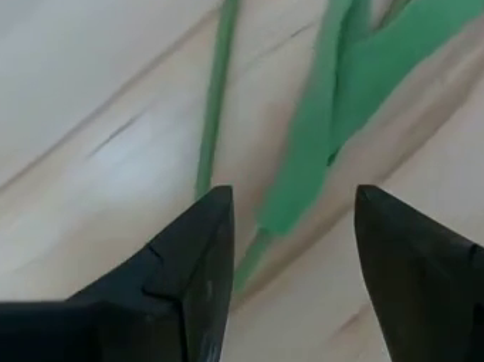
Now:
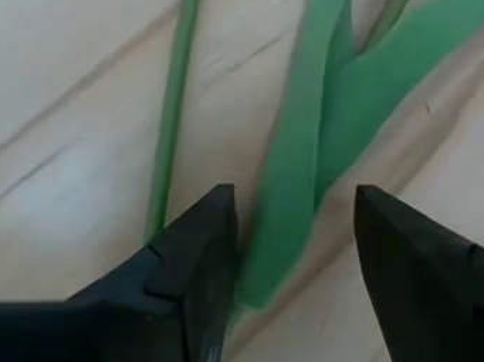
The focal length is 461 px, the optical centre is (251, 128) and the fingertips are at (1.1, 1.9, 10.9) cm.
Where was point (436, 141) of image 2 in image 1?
[450, 109]
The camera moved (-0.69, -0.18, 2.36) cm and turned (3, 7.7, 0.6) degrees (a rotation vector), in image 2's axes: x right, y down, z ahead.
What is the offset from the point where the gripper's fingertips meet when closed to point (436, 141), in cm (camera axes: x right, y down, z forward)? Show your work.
In image 1: (450, 109)
Lens distortion: small
With the camera's turn undone = (450, 109) rotated by (-3, -7.7, -0.6) degrees = (380, 132)
Parallax in x = 380 - 436 = -56 px
Pixels from centre = 380 - 251 = 129 px
Depth = (focal length · move right - pixels from centre · move ahead) / parallax = (461 · (-0.69) - 129 · 2.36) / (-56) = (-318.09 - 304.44) / (-56) = -622.53 / (-56) = 11.1 cm
Right of the camera = (x - centre x) · depth / focal length = (436 - 251) · 11.1 / 461 = 4.5 cm
Down from the camera = (y - centre y) · depth / focal length = (141 - 128) · 11.1 / 461 = 0.3 cm
From the fingertips = (right, down, depth) - fingertips = (4.5, 0.3, 11.1) - (1.1, 1.9, 10.9) = (3.4, -1.6, 0.2) cm
Would the fingertips close on that exact spot? maybe
